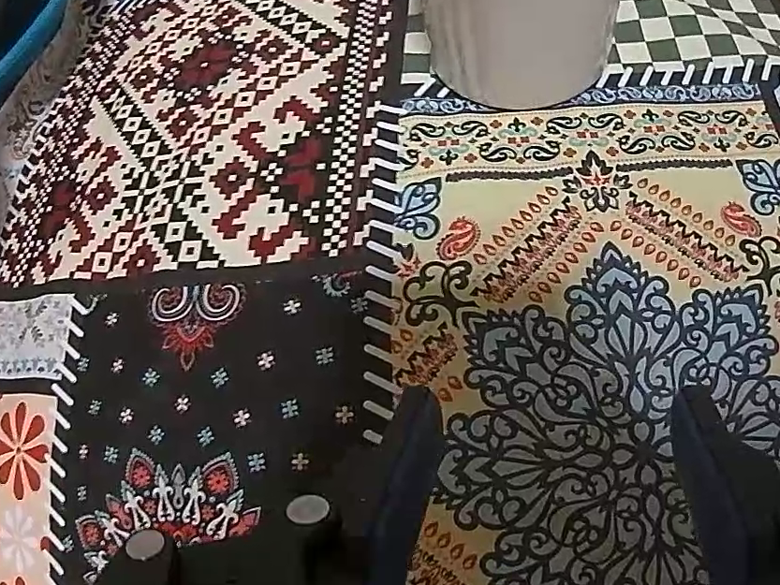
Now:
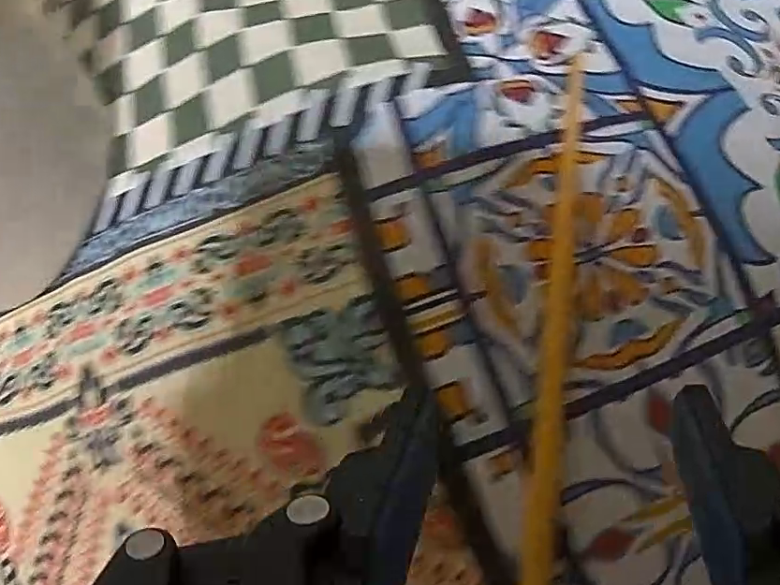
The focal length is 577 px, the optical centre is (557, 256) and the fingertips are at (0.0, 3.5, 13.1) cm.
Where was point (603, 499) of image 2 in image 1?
out of view
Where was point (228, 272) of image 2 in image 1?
[702, 130]
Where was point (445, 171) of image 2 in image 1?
out of view
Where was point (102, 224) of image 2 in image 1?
[600, 84]
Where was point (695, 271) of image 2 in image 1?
out of view
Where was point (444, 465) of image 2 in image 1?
out of view
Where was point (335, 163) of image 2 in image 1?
[762, 96]
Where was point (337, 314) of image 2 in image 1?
[770, 164]
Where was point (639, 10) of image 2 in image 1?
out of view
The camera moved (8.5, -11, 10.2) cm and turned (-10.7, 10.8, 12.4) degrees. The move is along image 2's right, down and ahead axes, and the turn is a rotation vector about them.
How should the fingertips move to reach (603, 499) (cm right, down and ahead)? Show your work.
Match in image 1: out of view, so can't triangulate
Depth ≈ 12.5 cm
Right of the camera ≈ 1.1 cm
Down from the camera ≈ 5.6 cm
Offset = (right, down, depth) - fingertips = (1.1, 5.6, 12.5) - (0.0, 3.5, 13.1) = (1.1, 2.1, -0.6) cm
Is that point where the fingertips would close? no
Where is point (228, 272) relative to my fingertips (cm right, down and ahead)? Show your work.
Match in image 1: (702, 130)
Lens distortion: too large to triangulate
Depth ≈ 13.0 cm
Right of the camera ≈ -8.4 cm
Down from the camera ≈ 0.4 cm
Offset = (right, down, depth) - fingertips = (-8.4, 0.4, 13.0) - (0.0, 3.5, 13.1) = (-8.4, -3.1, -0.1) cm
Is that point where the fingertips would close? no
